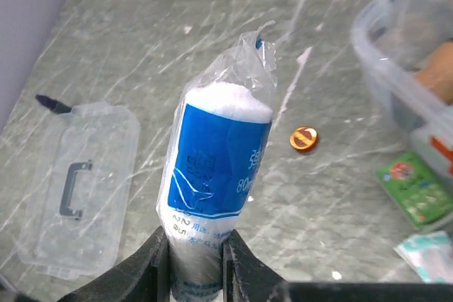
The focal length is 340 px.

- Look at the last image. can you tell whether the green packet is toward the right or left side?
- right
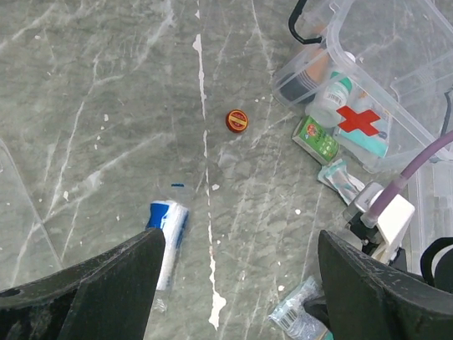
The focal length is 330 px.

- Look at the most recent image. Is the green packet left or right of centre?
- right
